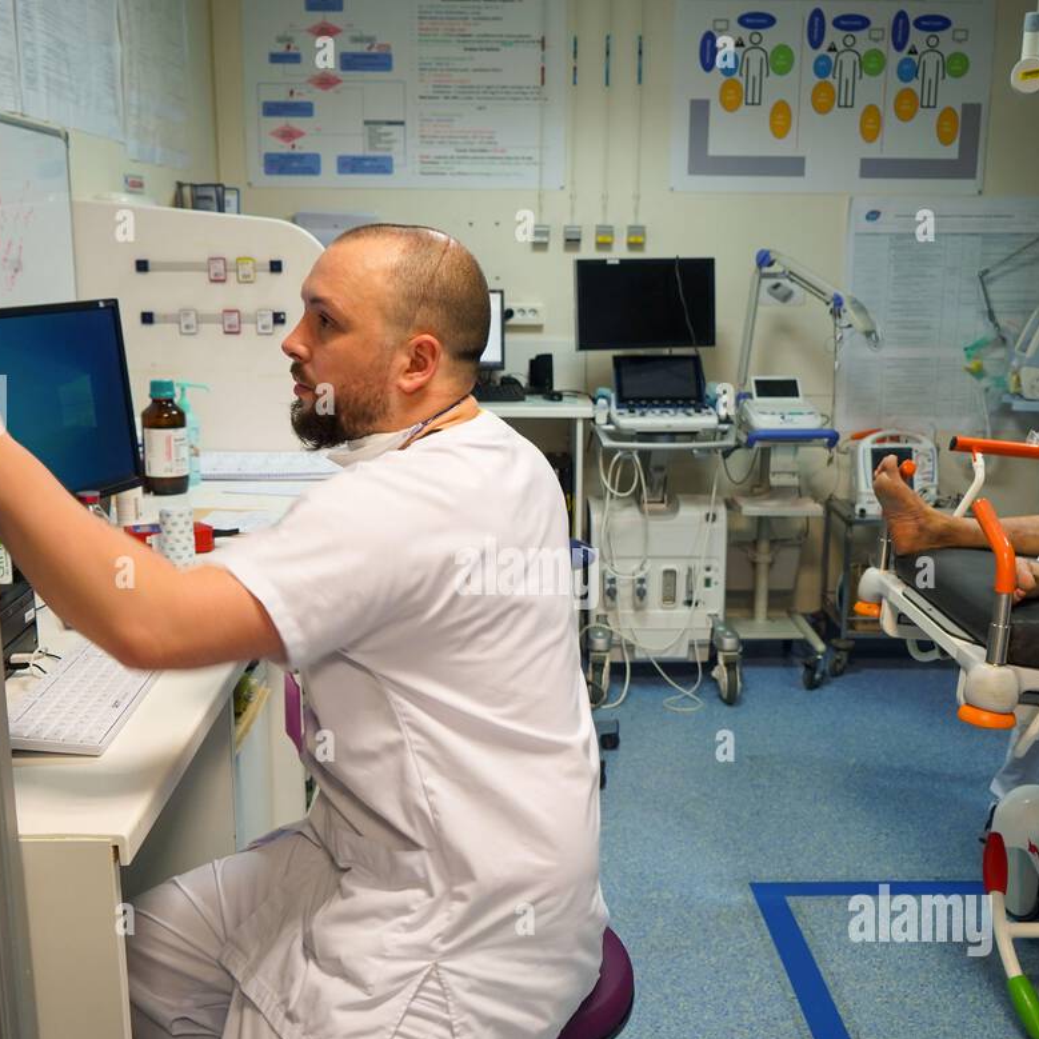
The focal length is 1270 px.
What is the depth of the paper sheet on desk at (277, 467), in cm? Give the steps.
Edge pixels: (197, 468), (339, 468)
Physical size ≈ 33.7 cm
Apparent size = 339 − 197 = 142 px
Distance = focal length × physical size ÷ apparent size = 1270 × 33.7 ÷ 142 = 301.4 cm
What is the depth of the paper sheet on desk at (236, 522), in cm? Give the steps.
Edge pixels: (201, 519), (278, 518)
Physical size ≈ 15.0 cm
Apparent size = √((278 − 201)² + (519 − 518)²) = 77 px
Distance = focal length × physical size ÷ apparent size = 1270 × 15.0 ÷ 77 = 247.4 cm
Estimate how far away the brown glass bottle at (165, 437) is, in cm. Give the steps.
Edge pixels: (164, 379), (167, 496)
Physical size ≈ 23.9 cm
Apparent size = √((167 − 164)² + (496 − 379)²) = 117 px
Distance = focal length × physical size ÷ apparent size = 1270 × 23.9 ÷ 117 = 259.4 cm
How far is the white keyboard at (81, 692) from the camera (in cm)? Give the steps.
Edge pixels: (8, 686), (151, 685)
Physical size ≈ 18.0 cm
Apparent size = √((151 − 8)² + (686 − 685)²) = 143 px
Distance = focal length × physical size ÷ apparent size = 1270 × 18.0 ÷ 143 = 159.9 cm
